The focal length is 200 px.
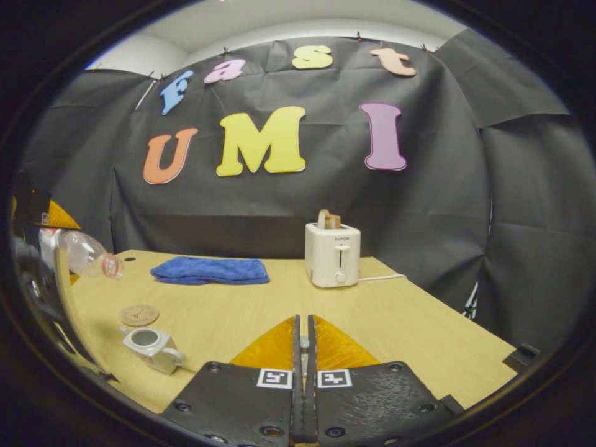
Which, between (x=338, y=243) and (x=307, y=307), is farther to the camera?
(x=338, y=243)

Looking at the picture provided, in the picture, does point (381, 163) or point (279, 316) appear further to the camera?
point (381, 163)

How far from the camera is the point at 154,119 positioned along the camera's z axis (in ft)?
2.661

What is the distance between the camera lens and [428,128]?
62.3 centimetres

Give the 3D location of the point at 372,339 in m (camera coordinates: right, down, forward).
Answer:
(0.125, 0.215, 0.273)

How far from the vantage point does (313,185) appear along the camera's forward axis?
740 mm

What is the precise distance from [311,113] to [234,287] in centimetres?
76.3

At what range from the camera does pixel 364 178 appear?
27.79 inches

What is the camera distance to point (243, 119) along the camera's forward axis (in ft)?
2.491

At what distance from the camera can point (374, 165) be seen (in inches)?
26.77

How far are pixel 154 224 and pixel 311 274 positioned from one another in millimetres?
831

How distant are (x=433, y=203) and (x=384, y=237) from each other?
248 millimetres

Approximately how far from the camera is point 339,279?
0.503 m

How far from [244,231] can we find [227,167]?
30.6 cm

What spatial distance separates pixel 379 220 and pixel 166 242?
37.97 inches

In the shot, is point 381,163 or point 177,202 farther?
point 177,202

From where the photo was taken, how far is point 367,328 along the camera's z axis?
312 millimetres

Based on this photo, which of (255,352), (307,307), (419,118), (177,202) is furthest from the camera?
(177,202)

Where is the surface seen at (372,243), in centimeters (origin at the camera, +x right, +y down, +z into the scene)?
(28.7, 8.0, 74.7)

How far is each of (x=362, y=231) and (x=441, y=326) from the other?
0.507m

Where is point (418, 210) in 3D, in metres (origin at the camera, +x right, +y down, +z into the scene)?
(0.447, -0.064, 0.674)

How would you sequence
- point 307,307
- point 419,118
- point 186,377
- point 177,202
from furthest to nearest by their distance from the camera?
point 177,202 > point 419,118 > point 307,307 > point 186,377

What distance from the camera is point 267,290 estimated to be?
0.506m
